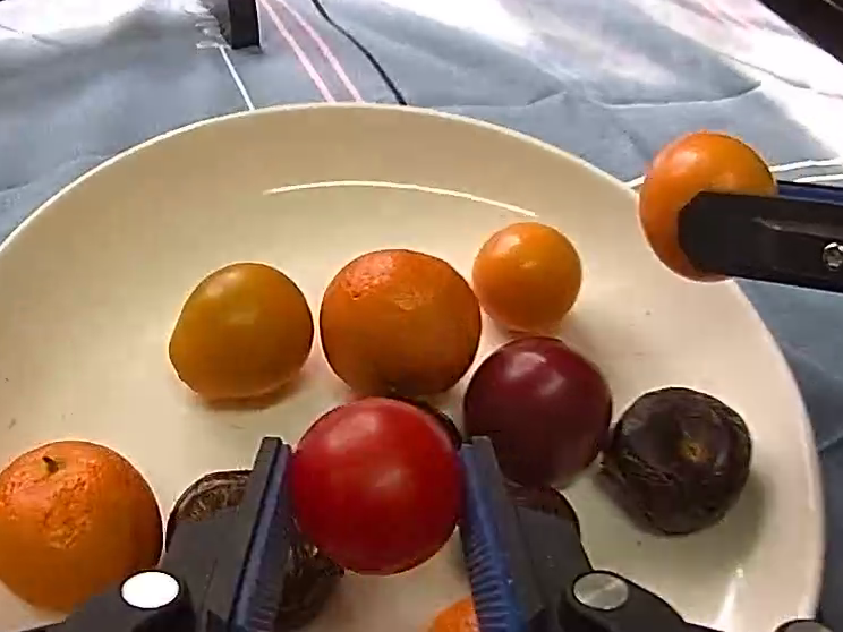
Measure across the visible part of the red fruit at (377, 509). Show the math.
True size ≈ 3.0 cm
Opposite edges: (377, 398), (377, 574)
Size in pixels = 574 - 398 = 176 px
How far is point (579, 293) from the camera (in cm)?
22.3
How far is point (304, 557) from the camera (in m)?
0.152
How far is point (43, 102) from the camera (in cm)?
31.4
